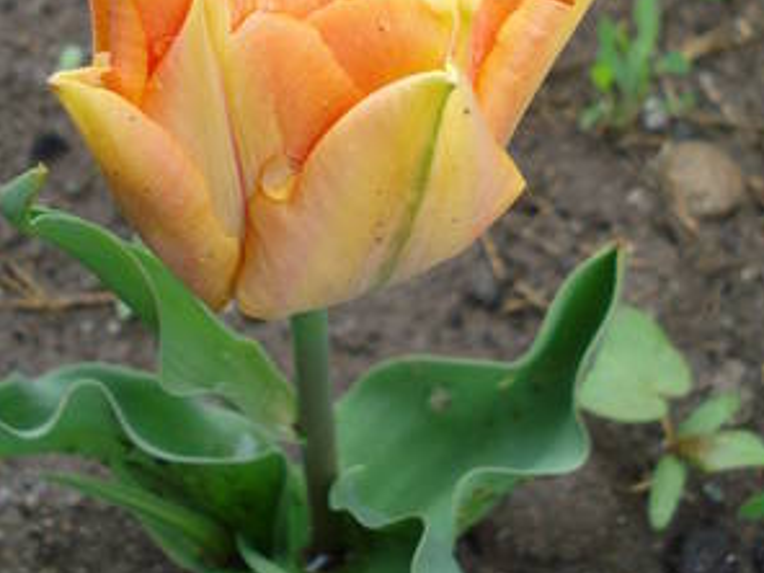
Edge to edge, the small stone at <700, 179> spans 15 mm.
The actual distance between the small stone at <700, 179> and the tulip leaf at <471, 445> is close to 119 mm.
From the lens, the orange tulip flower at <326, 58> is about 318 mm away.
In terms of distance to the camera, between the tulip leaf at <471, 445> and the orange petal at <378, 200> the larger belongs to the tulip leaf.
